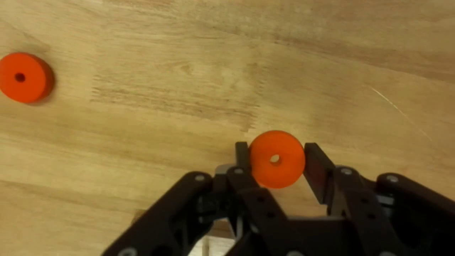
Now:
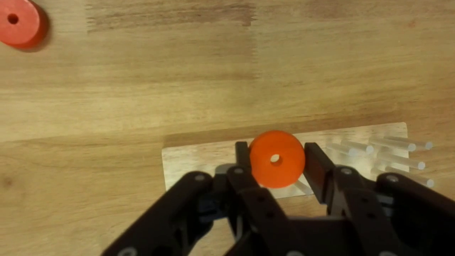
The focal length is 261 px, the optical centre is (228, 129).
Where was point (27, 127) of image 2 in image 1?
[12, 171]
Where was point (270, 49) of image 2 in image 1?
hidden
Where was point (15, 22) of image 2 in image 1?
[21, 80]
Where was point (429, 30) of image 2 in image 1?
[417, 178]
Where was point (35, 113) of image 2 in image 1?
[23, 161]
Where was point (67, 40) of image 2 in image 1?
[68, 103]
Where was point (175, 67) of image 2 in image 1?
[164, 152]
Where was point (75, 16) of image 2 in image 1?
[81, 83]
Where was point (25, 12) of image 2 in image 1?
[33, 73]
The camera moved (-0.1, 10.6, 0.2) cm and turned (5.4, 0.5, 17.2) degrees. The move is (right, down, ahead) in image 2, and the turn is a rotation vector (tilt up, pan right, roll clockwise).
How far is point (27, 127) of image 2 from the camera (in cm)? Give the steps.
In image 1: (12, 171)
Lens distortion: small
Without the rotation = (12, 171) rotated by (-5.4, -0.5, -17.2) degrees = (28, 262)
Disparity in y = 262 - 127 = 135 px
Pixels from centre = 262 - 129 = 133 px
Depth = (focal length · move down - pixels from centre · move ahead) / disparity = (261 · 10.6 - 133 · 0.2) / 135 = (2766.6 - 26.6) / 135 = 2740 / 135 = 20.3 cm
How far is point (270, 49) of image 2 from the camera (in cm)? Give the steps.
In image 1: hidden, so can't triangulate
Estimated depth ≈ 22.3 cm
